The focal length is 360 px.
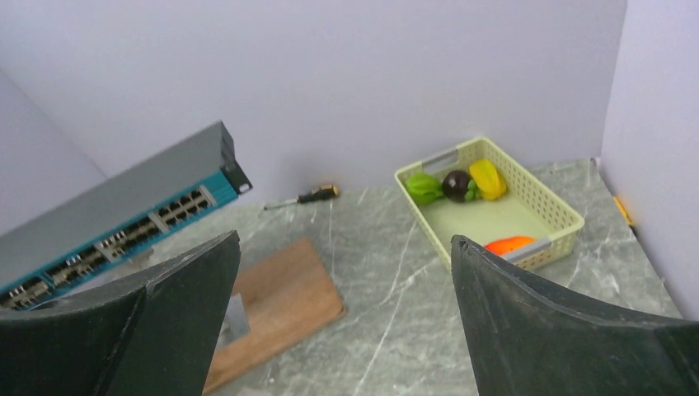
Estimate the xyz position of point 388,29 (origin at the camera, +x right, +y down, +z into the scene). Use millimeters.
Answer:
(57, -292, 623)

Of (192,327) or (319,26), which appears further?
(319,26)

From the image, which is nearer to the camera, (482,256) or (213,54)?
(482,256)

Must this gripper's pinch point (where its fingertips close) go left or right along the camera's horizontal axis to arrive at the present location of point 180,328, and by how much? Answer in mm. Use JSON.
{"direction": "left", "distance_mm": 44}

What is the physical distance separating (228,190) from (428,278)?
377mm

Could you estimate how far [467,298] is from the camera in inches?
4.88

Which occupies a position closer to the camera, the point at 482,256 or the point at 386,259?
the point at 482,256

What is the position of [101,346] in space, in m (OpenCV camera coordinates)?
(-0.050, 0.030, 0.070)

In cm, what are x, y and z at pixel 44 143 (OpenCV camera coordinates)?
(-73.3, -12.3, 83.1)

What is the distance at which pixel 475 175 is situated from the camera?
0.718 meters

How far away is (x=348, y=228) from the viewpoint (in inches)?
30.63

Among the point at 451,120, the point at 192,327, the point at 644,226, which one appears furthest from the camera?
the point at 451,120

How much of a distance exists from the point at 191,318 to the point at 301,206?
2.564ft

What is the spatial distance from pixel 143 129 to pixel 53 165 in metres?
0.229

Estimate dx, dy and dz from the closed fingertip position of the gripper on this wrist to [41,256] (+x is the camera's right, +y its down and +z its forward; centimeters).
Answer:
(-36.9, 5.3, 27.2)

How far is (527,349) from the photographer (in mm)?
81

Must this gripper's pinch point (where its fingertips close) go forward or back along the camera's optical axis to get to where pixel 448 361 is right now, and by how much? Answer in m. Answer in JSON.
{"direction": "forward", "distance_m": 0.367}

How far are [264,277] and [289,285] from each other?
6.8 cm

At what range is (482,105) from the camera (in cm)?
69.2

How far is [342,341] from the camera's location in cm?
58.9

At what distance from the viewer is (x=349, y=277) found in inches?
26.77

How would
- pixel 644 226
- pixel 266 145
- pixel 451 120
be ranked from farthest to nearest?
1. pixel 266 145
2. pixel 451 120
3. pixel 644 226

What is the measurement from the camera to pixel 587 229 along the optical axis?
1.994 ft

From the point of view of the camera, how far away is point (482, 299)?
10.9 centimetres

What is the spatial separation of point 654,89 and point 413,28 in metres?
0.369

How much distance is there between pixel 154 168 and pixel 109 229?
0.182 m

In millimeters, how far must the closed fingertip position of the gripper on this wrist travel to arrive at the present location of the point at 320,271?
567
